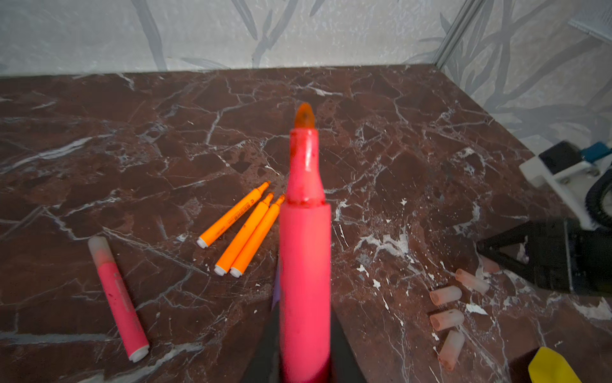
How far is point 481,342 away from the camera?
25.6 cm

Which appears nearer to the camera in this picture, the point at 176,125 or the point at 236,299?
the point at 236,299

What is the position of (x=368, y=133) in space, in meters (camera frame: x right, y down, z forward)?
(0.129, -0.109, 0.437)

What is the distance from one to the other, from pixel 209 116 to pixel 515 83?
757 mm

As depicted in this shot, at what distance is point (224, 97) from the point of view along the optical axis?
42.5 centimetres

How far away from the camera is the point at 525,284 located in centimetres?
30.7

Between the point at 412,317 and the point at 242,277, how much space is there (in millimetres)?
210

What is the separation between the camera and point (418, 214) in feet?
1.131

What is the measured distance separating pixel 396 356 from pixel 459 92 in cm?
65.2

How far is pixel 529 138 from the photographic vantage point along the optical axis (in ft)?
1.817

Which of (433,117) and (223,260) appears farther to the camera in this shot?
(433,117)

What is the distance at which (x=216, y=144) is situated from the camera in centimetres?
35.7

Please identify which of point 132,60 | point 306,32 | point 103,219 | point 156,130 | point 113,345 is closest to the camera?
point 113,345

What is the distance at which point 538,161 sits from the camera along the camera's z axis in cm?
24.7

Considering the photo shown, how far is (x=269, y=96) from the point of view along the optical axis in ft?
1.480

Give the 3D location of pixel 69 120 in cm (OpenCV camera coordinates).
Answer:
(-37.0, -10.3, 33.7)

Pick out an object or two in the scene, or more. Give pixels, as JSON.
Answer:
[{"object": "uncapped pink-red marker pen", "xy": [304, 248]}]

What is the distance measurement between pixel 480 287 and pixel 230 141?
41.6cm
